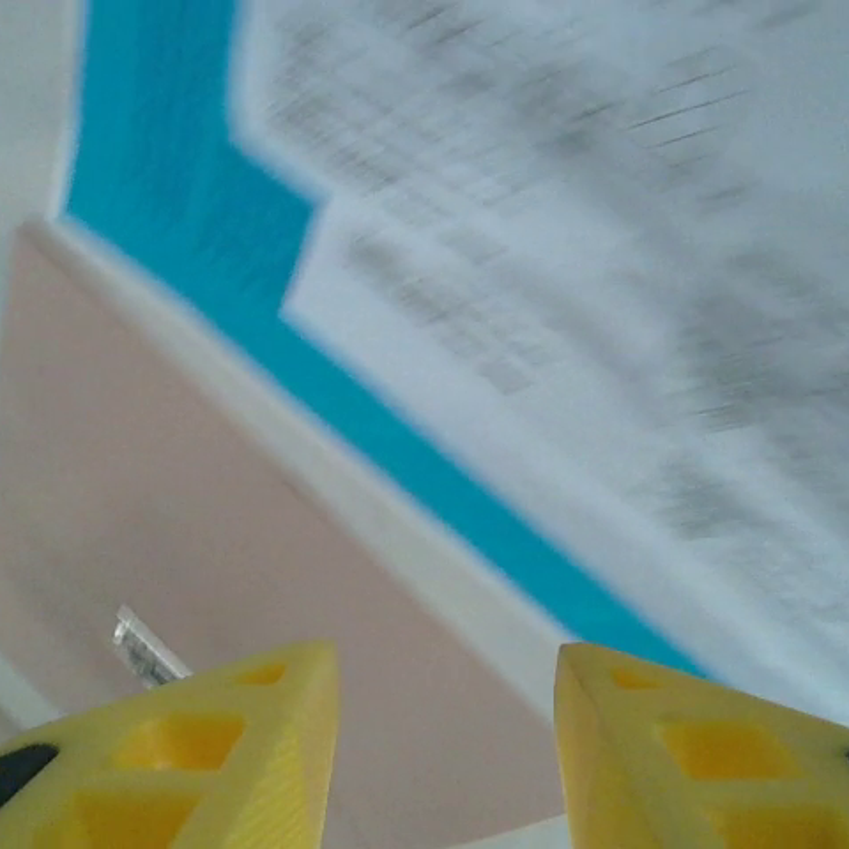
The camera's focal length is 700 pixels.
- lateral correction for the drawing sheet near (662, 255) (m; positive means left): -0.045
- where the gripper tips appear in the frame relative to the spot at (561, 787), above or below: above
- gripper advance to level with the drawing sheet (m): 0.077
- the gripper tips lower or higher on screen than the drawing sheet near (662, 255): lower
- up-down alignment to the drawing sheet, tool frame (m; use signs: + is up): 0.039
